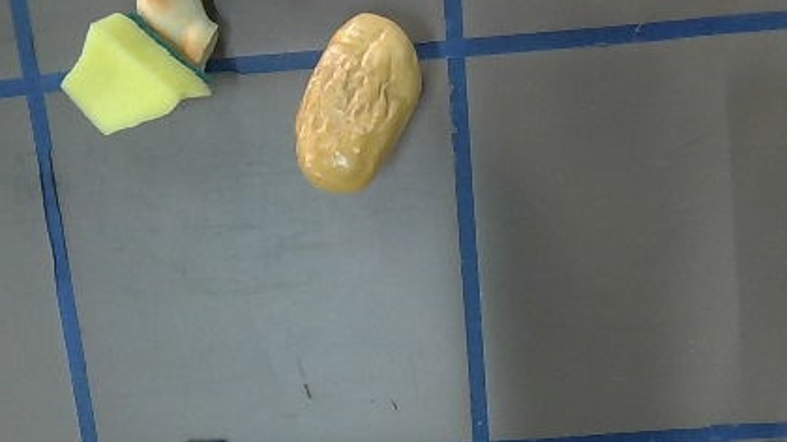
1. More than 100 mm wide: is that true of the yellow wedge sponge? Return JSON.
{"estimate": false}
